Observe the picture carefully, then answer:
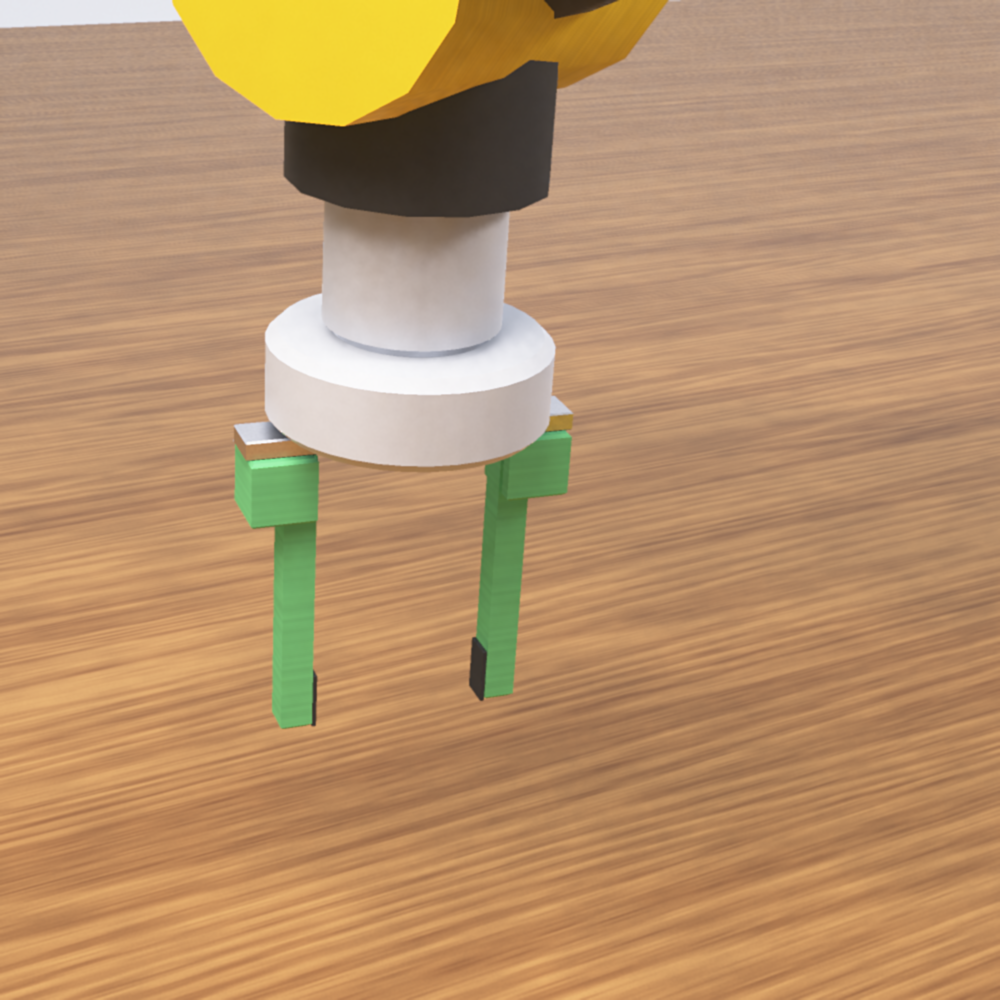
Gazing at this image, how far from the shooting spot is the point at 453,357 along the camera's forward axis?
0.517 meters

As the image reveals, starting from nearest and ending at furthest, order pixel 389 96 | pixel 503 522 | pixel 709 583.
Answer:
pixel 389 96
pixel 503 522
pixel 709 583

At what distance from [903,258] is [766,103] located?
124.2 cm

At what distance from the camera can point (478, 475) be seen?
1.094 metres

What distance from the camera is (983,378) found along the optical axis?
4.282ft

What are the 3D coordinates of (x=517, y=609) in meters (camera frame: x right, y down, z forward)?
(0.006, 0.035, 0.586)

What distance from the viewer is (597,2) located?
46.2 centimetres

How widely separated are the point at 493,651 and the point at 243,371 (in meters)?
0.770

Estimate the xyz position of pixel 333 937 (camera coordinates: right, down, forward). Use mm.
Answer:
(-56, 146, 617)

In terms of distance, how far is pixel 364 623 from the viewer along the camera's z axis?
877 millimetres

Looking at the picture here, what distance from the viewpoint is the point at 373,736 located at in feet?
2.498

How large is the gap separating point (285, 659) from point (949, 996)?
235 mm

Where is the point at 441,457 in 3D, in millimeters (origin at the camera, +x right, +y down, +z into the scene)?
(-16, -12, 509)

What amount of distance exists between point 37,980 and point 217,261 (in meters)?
1.176

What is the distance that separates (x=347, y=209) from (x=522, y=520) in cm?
12.0

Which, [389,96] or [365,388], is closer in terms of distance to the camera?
[389,96]

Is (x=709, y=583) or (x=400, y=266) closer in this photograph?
(x=400, y=266)

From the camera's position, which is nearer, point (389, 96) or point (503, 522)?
point (389, 96)

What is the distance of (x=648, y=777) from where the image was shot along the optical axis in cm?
72.7

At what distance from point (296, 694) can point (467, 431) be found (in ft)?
0.369

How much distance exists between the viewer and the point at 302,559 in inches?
21.60

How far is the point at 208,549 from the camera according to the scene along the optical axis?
3.193ft

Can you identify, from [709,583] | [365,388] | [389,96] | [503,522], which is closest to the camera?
[389,96]
